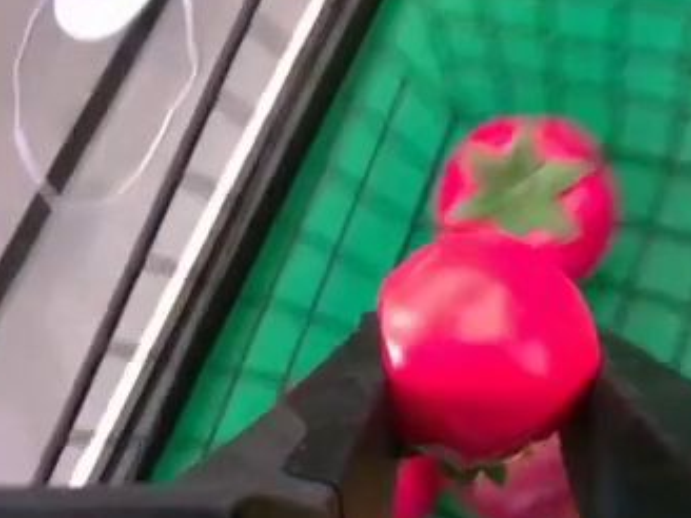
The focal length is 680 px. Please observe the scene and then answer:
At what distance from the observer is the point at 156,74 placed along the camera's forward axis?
150.3cm

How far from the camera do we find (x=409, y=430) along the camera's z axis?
83mm

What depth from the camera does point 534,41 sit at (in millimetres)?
306

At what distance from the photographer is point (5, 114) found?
166.5cm

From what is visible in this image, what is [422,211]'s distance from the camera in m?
0.312

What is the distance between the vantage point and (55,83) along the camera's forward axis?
1622 mm

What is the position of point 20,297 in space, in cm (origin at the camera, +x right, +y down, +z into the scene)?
(-67.5, 7.9, 150.6)

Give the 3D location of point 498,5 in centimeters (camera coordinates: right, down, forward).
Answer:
(7.4, -12.3, 31.8)

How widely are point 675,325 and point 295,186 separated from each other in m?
0.185

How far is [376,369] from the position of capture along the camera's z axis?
3.36 inches

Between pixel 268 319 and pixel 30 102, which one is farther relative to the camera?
pixel 30 102

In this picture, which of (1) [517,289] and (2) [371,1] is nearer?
(1) [517,289]

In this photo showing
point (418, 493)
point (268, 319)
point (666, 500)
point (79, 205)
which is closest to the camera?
point (666, 500)

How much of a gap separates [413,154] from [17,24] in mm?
1720

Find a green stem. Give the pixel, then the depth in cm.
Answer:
(521, 186), 22.7 cm

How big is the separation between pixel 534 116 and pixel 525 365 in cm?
24.3

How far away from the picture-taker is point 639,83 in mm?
283

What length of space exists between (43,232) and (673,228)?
4.861ft
